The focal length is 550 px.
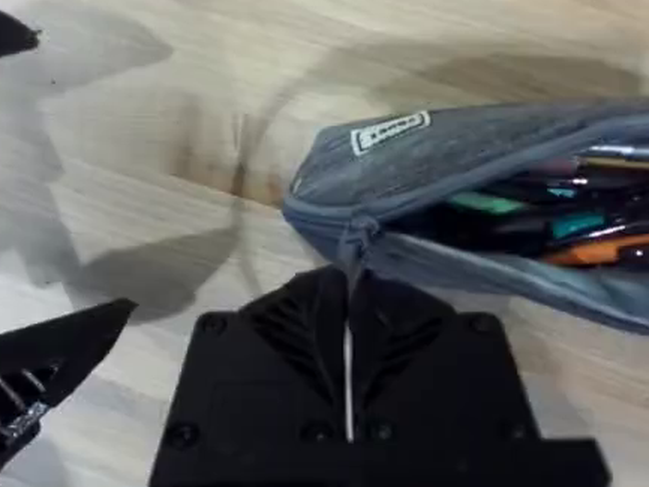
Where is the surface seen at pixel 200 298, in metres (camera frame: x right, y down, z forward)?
(-0.073, 0.033, 0.327)

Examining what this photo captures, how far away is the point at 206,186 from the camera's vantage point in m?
0.31

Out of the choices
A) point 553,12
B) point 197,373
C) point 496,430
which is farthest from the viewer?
point 553,12

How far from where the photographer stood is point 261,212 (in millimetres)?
312

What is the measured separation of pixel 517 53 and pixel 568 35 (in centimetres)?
2.6

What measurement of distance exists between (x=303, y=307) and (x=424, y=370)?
0.154 ft

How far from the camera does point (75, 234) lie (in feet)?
1.08

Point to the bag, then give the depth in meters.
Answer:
[540, 207], 0.256 meters

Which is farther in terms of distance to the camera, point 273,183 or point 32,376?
point 273,183

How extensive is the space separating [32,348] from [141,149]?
0.507 ft

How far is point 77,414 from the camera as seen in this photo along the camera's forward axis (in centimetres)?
35.4

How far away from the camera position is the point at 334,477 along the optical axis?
10.6cm

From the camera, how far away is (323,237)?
221mm

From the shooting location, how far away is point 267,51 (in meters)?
0.29

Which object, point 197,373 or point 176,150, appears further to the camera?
point 176,150

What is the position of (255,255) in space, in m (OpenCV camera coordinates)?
(-0.040, 0.007, 0.318)

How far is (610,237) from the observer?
0.826 feet

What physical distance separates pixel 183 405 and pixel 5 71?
0.876 feet
